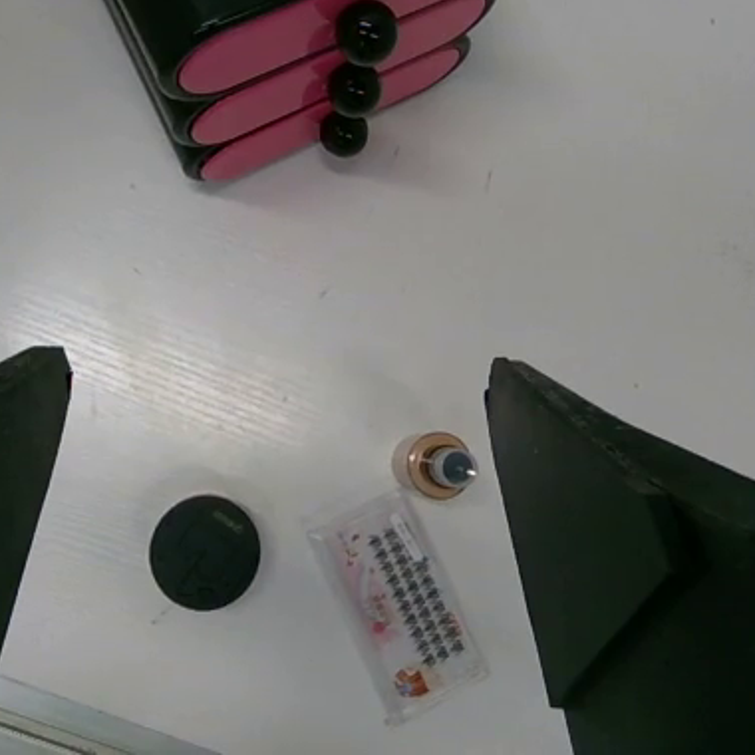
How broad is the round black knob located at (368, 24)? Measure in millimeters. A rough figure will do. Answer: 28 mm
